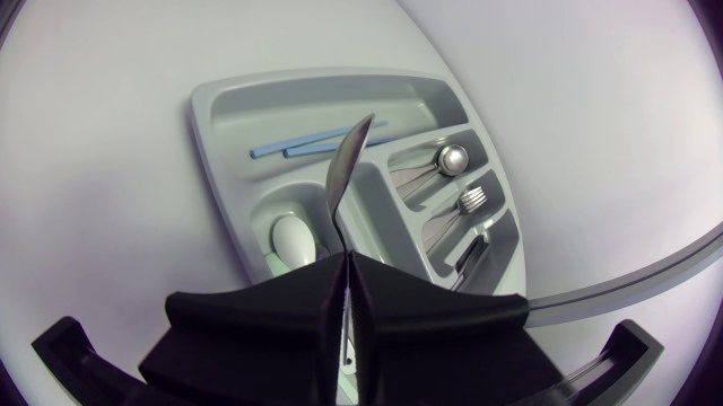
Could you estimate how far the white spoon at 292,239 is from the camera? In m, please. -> Its depth is about 0.173 m.
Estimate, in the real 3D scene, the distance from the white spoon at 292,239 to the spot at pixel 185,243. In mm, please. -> Close to 74 mm.
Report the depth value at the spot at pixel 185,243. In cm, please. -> The depth is 13.9 cm.
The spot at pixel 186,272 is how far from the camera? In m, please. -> Roughly 0.132 m from the viewpoint.
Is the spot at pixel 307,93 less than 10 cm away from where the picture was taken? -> no
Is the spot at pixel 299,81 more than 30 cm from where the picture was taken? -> no
